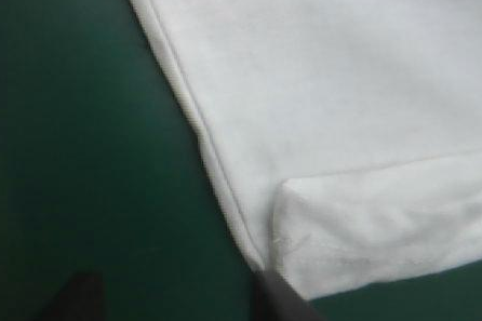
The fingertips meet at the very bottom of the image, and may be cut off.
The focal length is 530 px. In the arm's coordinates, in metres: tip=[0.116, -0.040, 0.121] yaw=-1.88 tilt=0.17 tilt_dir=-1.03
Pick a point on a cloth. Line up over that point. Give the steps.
Cloth: at (345, 70)
Going straight down, the gripper lands at: (164, 239)
Gap right in the image: about 0.057 m
Gap up in the image: about 0.048 m
Image right, in the arm's axes = (cos(yaw), sin(yaw)) = (cos(-1.88), sin(-1.88)) = (-0.304, -0.953)
Image up, in the arm's axes = (-sin(yaw), cos(yaw)) = (0.953, -0.304)
Move = gap right * image right + gap up * image up = 0.057 * (-0.304, -0.953) + 0.048 * (0.953, -0.304) = (0.028, -0.069) m
Target = tip + move = (0.116, -0.040) + (0.028, -0.069) = (0.144, -0.109) m
Length of the move = sqrt(0.028^2 + (-0.069)^2) = 0.074 m
Already lined up (within 0.02 m)? 0.074 >= 0.02, so no
